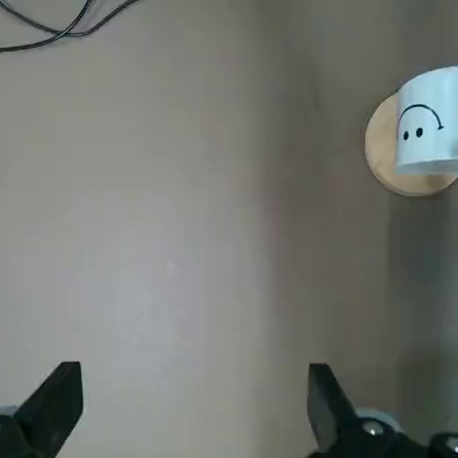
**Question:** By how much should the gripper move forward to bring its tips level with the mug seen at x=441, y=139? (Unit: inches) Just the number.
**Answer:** 8.7

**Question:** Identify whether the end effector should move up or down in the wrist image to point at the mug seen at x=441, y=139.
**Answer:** up

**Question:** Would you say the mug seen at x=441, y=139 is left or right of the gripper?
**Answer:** right

